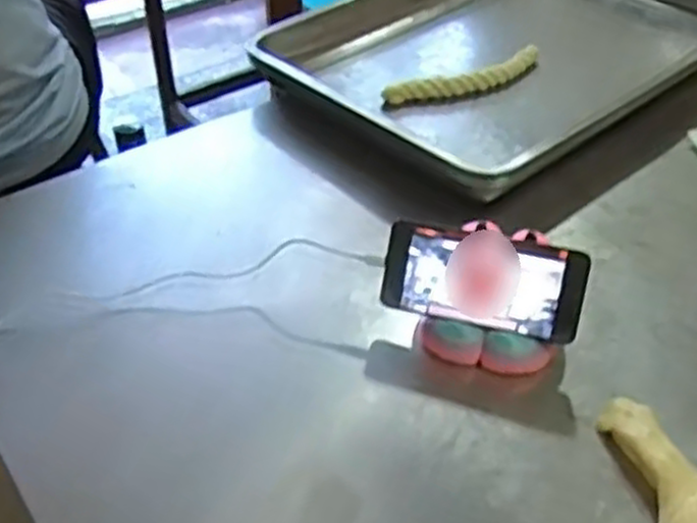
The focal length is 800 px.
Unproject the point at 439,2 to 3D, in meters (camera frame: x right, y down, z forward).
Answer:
(0.132, -0.374, 1.170)

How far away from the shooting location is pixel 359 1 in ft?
3.598

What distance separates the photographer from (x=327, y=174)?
2.911ft

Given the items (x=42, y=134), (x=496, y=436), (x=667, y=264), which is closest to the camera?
(x=496, y=436)

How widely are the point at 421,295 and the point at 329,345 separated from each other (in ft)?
0.294

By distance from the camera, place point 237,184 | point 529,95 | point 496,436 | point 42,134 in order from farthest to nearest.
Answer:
point 42,134
point 529,95
point 237,184
point 496,436

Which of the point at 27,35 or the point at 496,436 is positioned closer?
the point at 496,436

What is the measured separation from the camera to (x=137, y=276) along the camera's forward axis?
715mm

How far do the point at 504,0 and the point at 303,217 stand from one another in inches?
23.28

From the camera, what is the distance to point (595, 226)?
0.800 meters

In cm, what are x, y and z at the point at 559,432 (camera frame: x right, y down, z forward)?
(16.3, 13.2, 61.2)

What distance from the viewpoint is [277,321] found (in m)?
0.701

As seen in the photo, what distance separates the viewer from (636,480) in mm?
562

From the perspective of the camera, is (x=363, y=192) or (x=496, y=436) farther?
(x=363, y=192)

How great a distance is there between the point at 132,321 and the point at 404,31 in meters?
0.650

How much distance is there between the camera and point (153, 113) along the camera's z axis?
2666mm

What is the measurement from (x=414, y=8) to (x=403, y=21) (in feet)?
0.086

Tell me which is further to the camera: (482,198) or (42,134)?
(42,134)

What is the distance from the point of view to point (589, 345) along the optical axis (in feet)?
2.230

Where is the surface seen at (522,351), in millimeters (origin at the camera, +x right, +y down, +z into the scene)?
(140, 72, 639)

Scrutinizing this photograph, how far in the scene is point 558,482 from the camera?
574 millimetres

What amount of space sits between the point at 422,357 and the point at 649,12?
0.770 metres

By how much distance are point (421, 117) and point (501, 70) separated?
125 millimetres
